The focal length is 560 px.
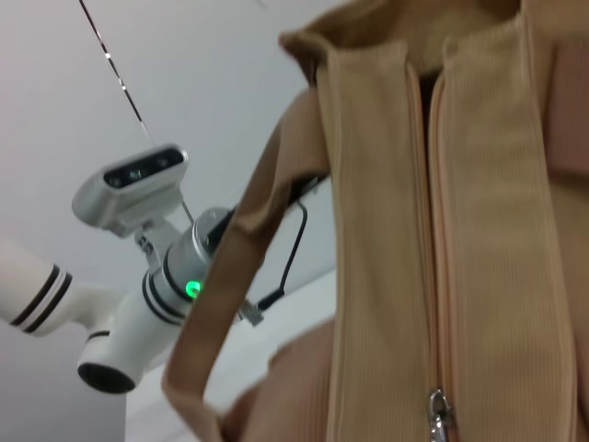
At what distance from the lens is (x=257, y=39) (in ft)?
2.79

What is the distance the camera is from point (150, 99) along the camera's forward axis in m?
0.81

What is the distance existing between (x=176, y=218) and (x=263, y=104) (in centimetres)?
22.1

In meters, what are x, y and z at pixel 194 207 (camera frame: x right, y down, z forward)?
(-0.160, -0.022, 0.843)

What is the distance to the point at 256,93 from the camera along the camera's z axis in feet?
2.81

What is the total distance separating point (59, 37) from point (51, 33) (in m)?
0.01

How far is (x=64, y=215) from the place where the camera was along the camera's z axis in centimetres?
78.3

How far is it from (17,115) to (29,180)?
87 mm

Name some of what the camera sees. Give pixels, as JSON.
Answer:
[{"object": "zipper teeth", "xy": [430, 231]}]

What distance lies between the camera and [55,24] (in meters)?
0.76

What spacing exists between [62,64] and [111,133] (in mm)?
110

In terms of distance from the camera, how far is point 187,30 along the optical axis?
81.6 cm

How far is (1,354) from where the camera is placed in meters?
0.81

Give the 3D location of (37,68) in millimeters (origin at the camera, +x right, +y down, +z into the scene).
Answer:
(-355, -207, 758)

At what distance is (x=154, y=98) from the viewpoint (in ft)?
2.65
